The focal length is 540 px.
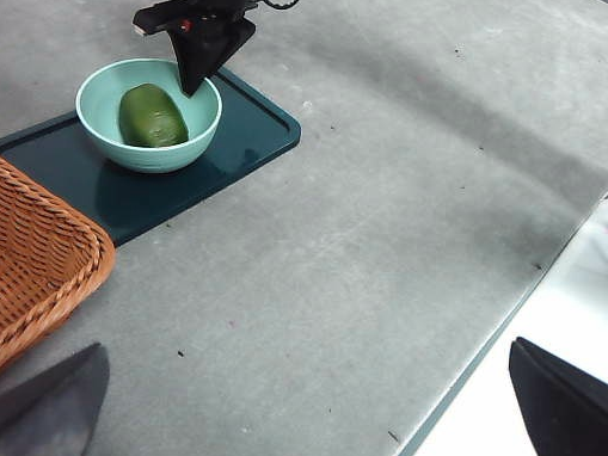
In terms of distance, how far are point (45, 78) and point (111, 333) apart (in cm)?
33.5

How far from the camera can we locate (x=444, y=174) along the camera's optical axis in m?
0.554

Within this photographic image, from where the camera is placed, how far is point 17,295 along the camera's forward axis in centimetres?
40.4

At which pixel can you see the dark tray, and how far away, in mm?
(243, 141), 546 mm

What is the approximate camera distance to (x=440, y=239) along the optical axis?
493 mm

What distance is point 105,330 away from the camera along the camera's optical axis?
1.294ft

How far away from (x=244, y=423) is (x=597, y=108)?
578 mm

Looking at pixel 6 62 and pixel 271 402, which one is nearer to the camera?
pixel 271 402

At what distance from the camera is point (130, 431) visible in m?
0.351

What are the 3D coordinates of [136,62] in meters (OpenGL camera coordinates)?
(-0.157, 0.156, -0.514)

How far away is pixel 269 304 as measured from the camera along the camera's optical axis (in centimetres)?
42.5

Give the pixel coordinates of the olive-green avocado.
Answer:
(152, 115)

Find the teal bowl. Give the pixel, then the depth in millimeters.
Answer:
(176, 153), 466 millimeters

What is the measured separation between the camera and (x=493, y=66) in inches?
27.85

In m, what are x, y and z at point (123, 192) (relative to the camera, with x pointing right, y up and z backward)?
(-0.159, 0.031, -0.482)

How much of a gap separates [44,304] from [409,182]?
1.142 feet

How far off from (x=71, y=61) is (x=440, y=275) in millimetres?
463

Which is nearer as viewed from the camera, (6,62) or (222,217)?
(222,217)

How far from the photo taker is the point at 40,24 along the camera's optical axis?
0.653 metres

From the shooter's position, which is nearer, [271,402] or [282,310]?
[271,402]
